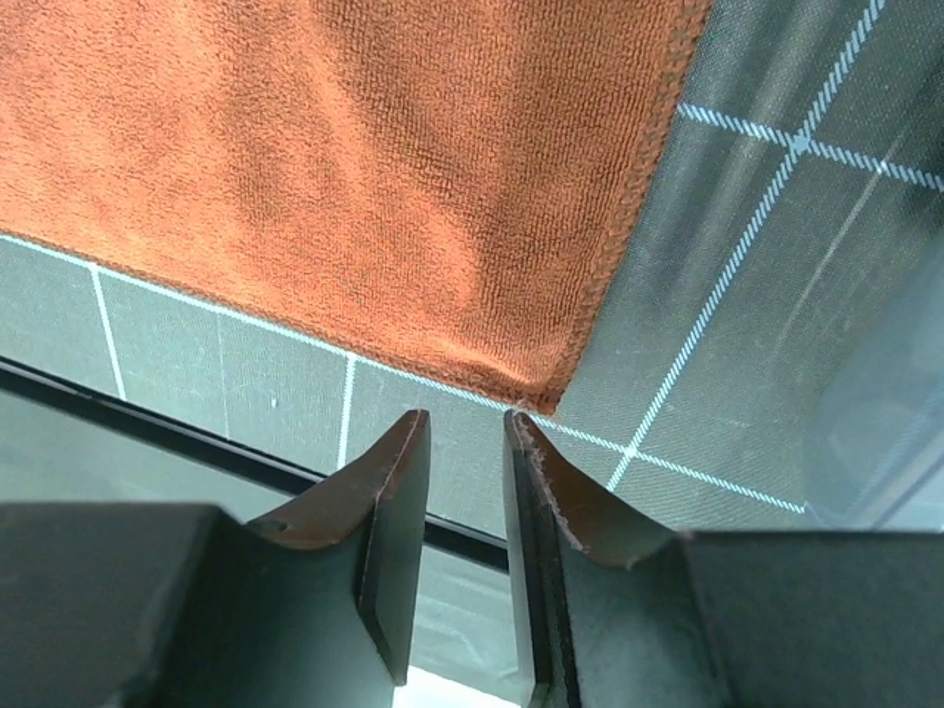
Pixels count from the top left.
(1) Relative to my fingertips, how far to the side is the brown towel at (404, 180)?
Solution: 1.7 cm to the left
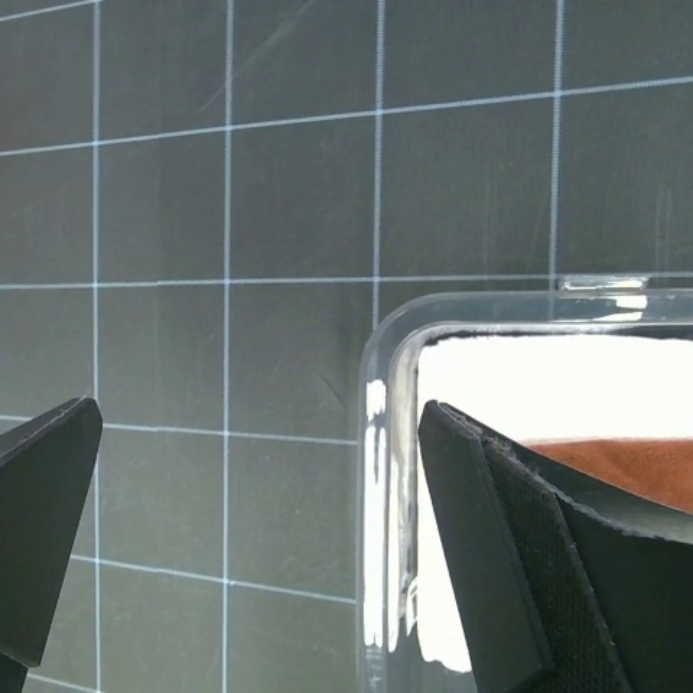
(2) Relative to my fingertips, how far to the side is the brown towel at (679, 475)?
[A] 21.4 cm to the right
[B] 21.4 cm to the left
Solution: A
